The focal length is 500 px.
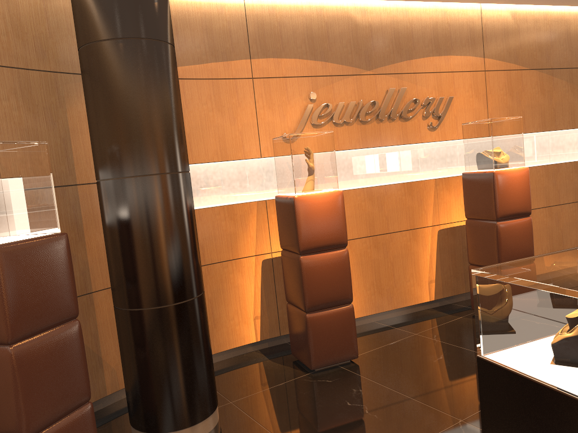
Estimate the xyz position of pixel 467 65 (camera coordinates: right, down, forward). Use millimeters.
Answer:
(1998, -1695, 5597)

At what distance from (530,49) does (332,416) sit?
4.90m

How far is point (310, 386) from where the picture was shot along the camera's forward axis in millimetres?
3950

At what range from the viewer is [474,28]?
18.4ft

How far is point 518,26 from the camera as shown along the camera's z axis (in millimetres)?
5839

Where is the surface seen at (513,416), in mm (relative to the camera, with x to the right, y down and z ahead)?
(884, 786, 1967)

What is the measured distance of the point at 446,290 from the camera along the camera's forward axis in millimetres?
5639

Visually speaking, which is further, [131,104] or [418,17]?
[418,17]

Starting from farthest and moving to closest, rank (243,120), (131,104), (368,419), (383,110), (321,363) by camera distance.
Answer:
1. (383,110)
2. (243,120)
3. (321,363)
4. (368,419)
5. (131,104)

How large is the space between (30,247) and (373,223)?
138 inches

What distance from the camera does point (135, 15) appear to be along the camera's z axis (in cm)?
304

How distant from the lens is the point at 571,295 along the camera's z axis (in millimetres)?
1660

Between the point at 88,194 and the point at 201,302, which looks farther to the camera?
the point at 88,194

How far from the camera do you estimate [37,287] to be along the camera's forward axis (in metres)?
2.54

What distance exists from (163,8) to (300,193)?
1.70 metres

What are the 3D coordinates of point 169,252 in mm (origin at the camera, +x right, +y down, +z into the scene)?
(-761, 228, 3190)

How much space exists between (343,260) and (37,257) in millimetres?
2410

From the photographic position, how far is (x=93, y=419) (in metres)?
2.85

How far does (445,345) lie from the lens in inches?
178

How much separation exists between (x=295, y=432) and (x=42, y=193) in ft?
7.03

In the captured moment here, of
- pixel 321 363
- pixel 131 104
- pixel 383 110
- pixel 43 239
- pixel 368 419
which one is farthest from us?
pixel 383 110

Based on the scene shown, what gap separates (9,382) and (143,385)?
3.14 feet

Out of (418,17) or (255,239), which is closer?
(255,239)
